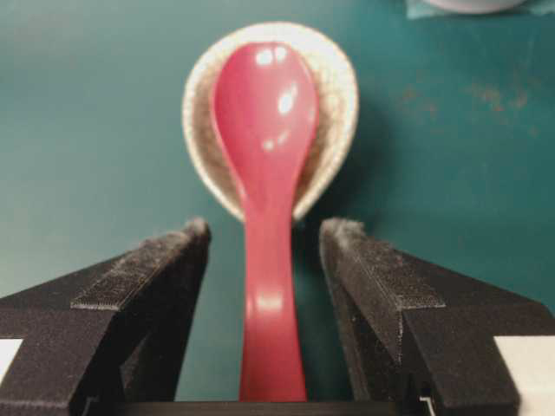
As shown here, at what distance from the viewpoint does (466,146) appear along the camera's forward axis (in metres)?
0.21

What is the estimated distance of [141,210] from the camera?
0.21 metres

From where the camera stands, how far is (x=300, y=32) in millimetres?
211

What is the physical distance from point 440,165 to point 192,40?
0.412ft

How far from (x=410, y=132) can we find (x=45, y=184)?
14.4 cm

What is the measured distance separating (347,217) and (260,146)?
40 millimetres

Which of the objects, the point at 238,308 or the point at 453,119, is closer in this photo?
the point at 238,308

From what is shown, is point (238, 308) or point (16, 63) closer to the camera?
point (238, 308)

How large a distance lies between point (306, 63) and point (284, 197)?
0.197ft

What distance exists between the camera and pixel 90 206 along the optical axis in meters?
0.21

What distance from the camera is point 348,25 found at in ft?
0.83

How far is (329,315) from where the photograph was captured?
182 millimetres

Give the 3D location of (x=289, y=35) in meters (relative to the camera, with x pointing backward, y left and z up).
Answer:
(-0.212, -0.006, 0.068)

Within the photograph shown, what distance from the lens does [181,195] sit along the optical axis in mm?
212

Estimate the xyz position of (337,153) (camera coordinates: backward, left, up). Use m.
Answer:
(-0.187, -0.021, 0.021)

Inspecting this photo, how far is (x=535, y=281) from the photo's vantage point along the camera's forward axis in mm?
182

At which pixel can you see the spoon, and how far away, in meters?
(267, 217), 0.180 meters

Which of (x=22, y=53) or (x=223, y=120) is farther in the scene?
(x=22, y=53)
